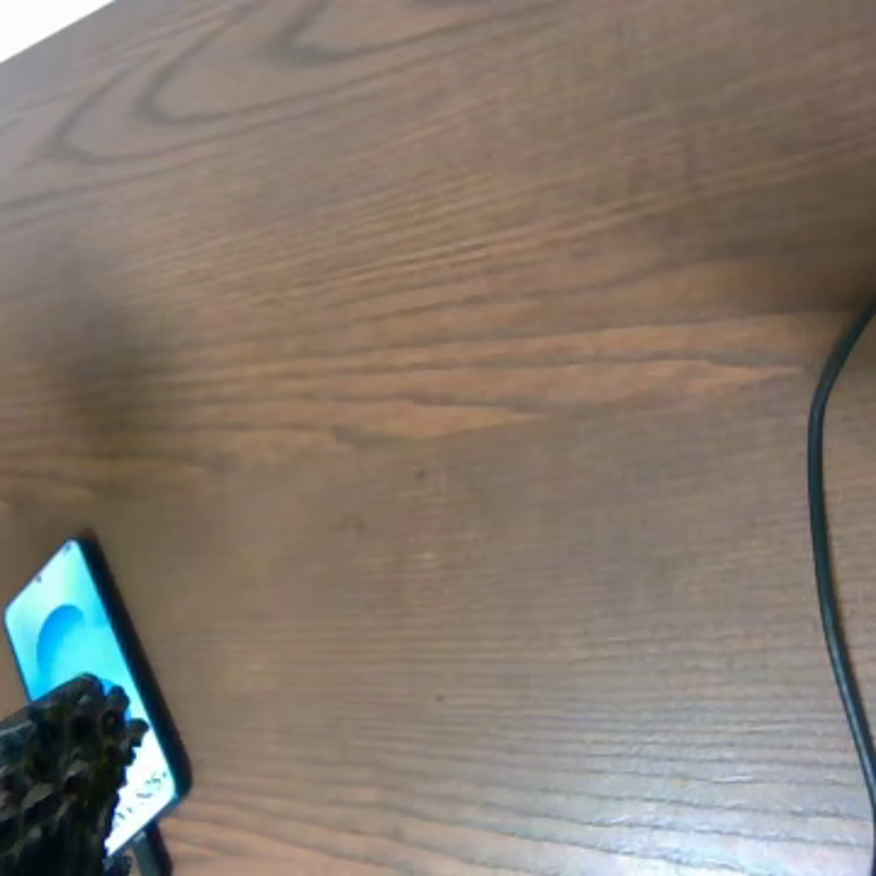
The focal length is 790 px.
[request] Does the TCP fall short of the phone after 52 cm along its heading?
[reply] No.
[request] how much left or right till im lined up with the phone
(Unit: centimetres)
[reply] 22.5 cm to the left.
